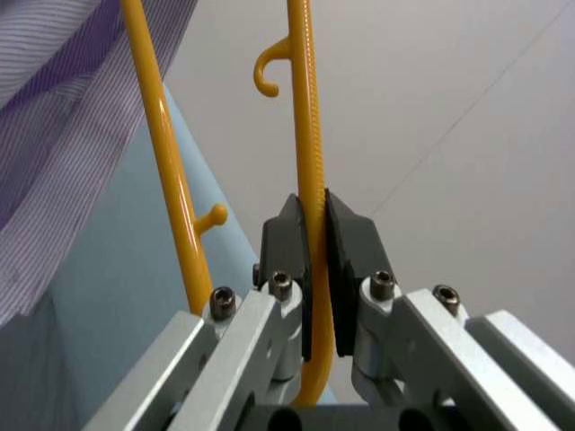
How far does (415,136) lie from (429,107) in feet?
0.208

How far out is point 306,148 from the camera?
0.129 meters

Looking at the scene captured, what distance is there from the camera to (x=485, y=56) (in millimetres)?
671

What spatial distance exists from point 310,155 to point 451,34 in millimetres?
757

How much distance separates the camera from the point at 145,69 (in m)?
0.144

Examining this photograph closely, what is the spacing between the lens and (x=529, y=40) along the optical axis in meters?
0.654

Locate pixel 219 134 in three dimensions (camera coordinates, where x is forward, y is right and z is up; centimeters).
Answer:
(77.2, -17.3, 15.9)

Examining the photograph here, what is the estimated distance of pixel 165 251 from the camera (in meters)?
0.627

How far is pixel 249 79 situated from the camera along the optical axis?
80.5 centimetres

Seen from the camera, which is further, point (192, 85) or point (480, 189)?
point (192, 85)

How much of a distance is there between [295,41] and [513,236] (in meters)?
0.619

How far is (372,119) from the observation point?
2.303 ft

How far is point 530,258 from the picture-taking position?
0.552 meters

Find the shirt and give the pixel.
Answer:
(55, 90)

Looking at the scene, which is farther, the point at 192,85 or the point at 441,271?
the point at 192,85

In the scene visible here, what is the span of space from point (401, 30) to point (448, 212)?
0.372 metres

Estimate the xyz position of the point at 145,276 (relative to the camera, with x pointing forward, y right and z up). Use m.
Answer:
(0.611, -0.291, -0.095)
